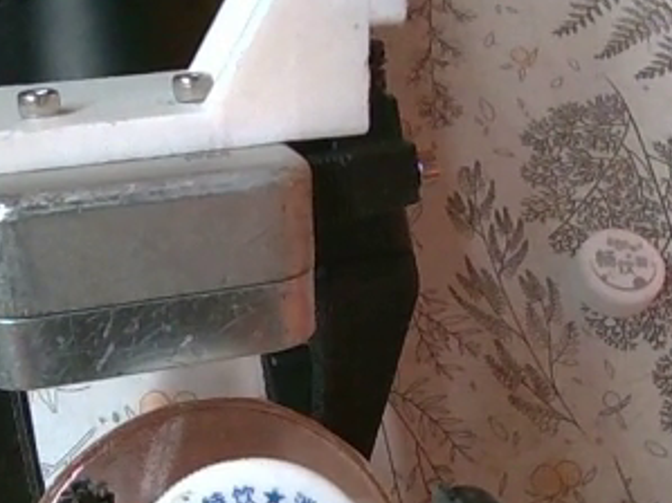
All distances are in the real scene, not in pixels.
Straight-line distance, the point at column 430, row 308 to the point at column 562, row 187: 0.073 meters.
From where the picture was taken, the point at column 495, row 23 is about 0.376 meters away.
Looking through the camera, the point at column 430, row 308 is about 0.315 meters away.
